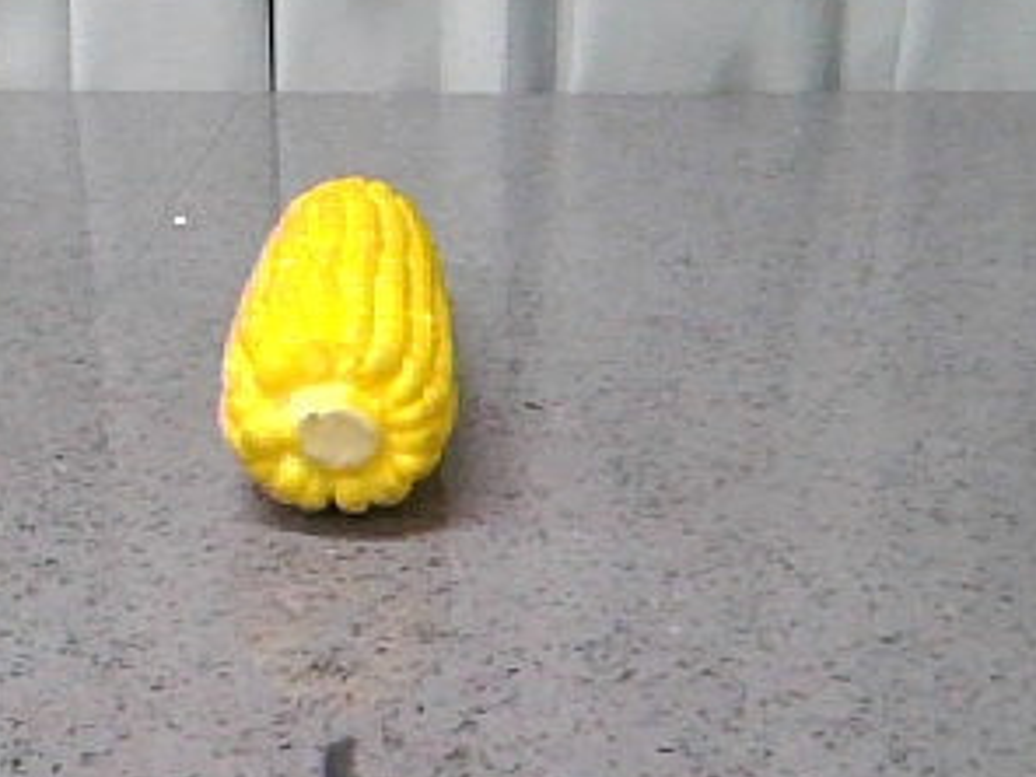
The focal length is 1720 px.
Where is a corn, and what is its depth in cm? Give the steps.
Location: (341, 397)
Opposite edges: (225, 344), (453, 344)
Apparent size = 453 - 225 = 228 px
True size ~ 4.9 cm
Distance from the camera = focal length * true size / apparent size = 1720 * 4.9 / 228 = 37.0 cm
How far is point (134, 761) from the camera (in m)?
0.294
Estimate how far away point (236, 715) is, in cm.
30.5
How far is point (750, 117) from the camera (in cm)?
70.2
